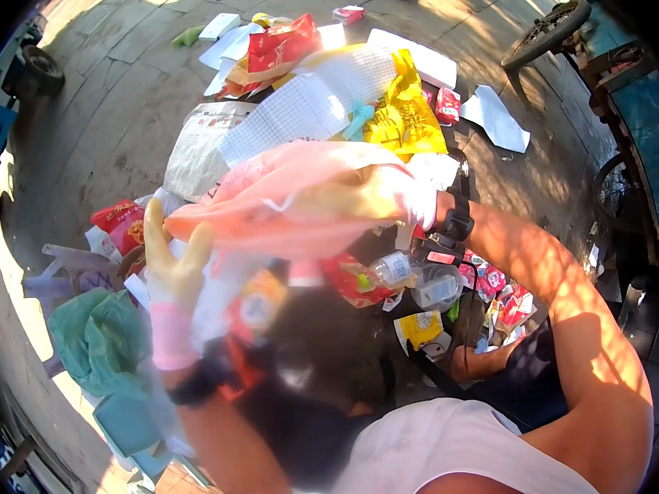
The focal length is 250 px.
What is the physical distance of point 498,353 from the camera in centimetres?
41.1

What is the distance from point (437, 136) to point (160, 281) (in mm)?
665

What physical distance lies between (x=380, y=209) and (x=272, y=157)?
0.459 ft

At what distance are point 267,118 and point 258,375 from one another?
59.3 cm

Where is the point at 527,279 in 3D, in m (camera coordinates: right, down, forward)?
(0.263, 0.039, 0.258)

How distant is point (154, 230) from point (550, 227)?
1.104 m

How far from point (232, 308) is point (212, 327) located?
0.073m

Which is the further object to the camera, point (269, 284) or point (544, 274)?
point (269, 284)

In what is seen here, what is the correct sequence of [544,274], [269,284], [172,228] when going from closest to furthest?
[544,274]
[172,228]
[269,284]

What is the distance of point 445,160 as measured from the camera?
0.560 metres

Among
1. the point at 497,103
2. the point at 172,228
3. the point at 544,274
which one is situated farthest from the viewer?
the point at 497,103

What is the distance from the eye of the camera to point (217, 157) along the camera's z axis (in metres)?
0.514

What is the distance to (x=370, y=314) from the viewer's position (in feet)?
2.064

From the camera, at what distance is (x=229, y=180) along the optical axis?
0.283 m

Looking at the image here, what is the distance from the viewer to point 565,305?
0.633ft

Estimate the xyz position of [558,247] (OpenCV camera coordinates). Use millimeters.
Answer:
(292, -5, 225)

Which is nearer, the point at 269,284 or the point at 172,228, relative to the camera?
the point at 172,228

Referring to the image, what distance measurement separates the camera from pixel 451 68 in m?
0.593

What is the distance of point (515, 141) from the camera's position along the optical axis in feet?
2.093

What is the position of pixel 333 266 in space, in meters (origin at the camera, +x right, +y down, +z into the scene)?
(0.009, 0.042, 0.552)

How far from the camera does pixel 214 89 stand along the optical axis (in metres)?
0.572

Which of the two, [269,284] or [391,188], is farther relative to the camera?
[269,284]

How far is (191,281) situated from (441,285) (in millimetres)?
577
